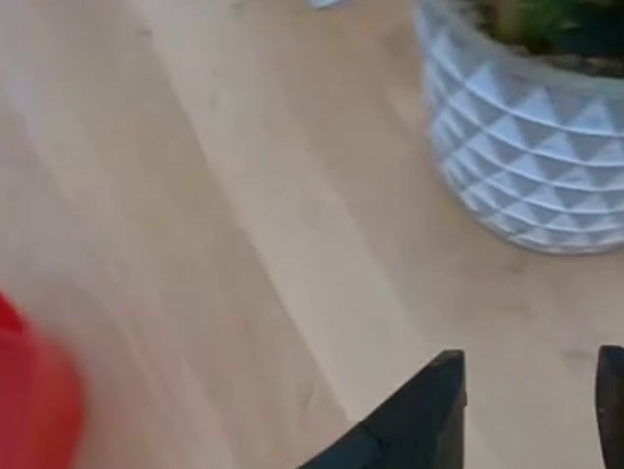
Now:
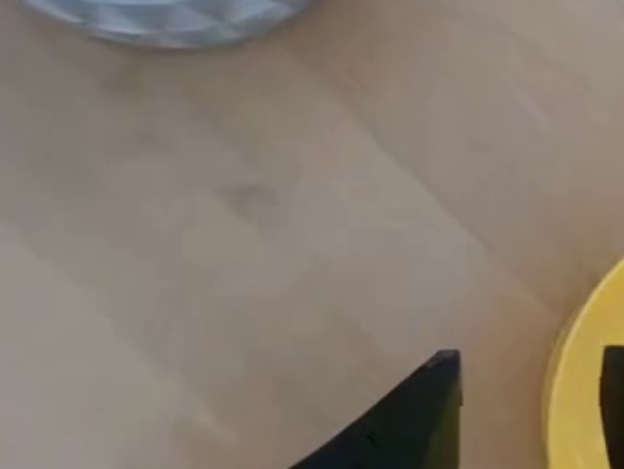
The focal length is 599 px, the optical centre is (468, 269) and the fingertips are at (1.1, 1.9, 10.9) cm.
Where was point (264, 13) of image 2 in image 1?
[609, 230]
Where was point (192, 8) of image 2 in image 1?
[571, 217]
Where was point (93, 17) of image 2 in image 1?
[509, 206]
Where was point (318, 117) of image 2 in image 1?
out of view
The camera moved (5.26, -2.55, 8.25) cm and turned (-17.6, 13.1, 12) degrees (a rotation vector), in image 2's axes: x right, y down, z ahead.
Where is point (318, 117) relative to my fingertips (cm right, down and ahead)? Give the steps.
Same point in image 1: out of view, so can't triangulate
Estimated depth: about 18.5 cm
Right of the camera = (x - centre x) * depth / focal length = (318 - 468) * 18.5 / 599 = -4.6 cm
Down from the camera = (y - centre y) * depth / focal length = (117 - 269) * 18.5 / 599 = -4.7 cm
From the fingertips = (right, down, depth) - fingertips = (-4.6, -4.7, 18.5) - (1.1, 1.9, 10.9) = (-5.7, -6.6, 7.6) cm
If I closed now, would that point be between the fingertips? no
